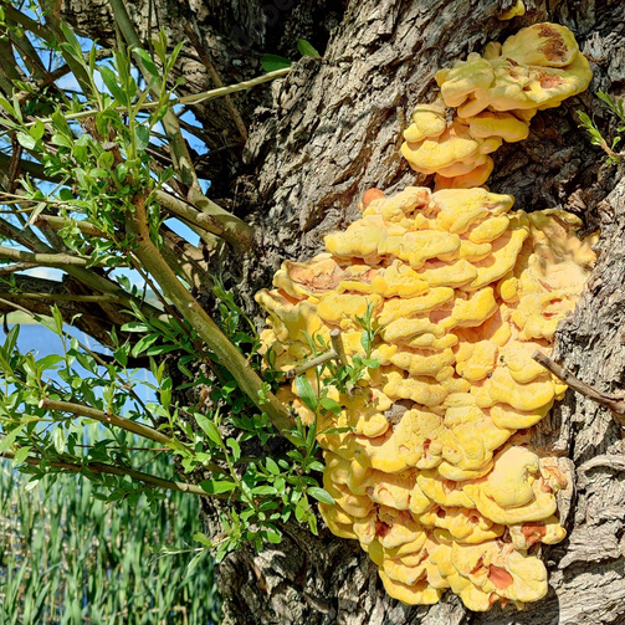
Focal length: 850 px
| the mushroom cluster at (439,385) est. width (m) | 0.247 |
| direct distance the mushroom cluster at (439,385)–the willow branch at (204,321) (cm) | 21.2 |
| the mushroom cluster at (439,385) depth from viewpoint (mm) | 750 |
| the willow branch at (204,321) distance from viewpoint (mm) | 707 |
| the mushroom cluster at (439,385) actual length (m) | 0.462 |
